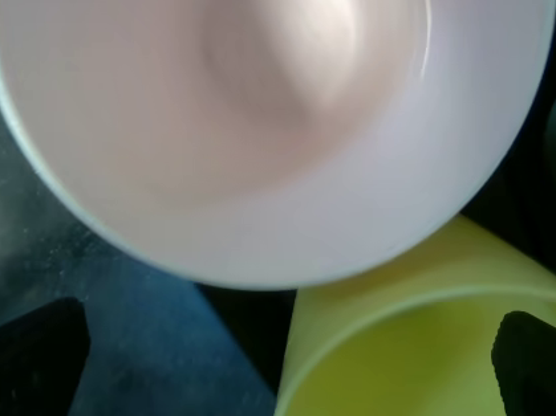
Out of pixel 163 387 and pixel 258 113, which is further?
pixel 163 387

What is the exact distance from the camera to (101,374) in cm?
18.4

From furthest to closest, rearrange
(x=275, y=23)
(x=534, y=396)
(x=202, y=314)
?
1. (x=202, y=314)
2. (x=275, y=23)
3. (x=534, y=396)

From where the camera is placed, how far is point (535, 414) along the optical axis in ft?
0.284

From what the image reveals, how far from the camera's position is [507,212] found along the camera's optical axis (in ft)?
0.517

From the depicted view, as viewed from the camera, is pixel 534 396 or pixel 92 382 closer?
pixel 534 396

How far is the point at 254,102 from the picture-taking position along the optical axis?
138 mm

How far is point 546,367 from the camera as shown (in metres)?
0.081

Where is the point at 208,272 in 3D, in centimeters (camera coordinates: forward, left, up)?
(7.0, 1.1, -1.1)

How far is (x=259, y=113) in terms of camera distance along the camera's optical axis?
13.8cm

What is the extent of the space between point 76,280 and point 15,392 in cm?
10.1

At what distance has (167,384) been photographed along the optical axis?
186mm

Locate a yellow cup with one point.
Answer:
(437, 353)

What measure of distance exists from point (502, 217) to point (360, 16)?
89 mm

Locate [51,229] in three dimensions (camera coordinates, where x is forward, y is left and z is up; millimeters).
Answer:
(161, 86, -8)

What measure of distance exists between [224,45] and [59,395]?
4.11 inches

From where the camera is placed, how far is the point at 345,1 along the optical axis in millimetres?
129
